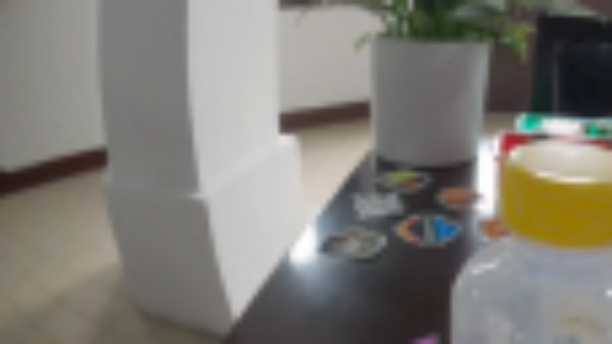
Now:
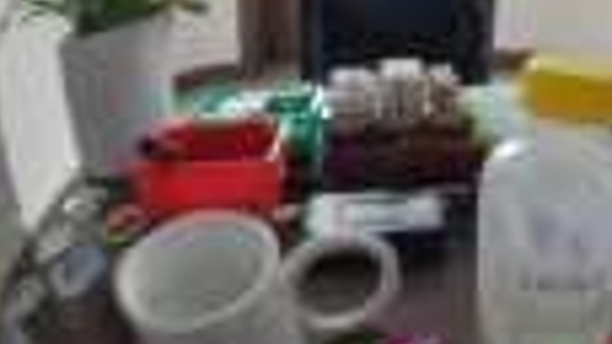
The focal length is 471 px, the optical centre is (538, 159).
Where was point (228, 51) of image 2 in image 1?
hidden
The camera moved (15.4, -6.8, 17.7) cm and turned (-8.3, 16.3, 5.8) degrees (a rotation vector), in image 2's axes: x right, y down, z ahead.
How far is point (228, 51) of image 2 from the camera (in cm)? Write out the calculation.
In image 1: hidden, so can't triangulate
Depth ≈ 268.6 cm
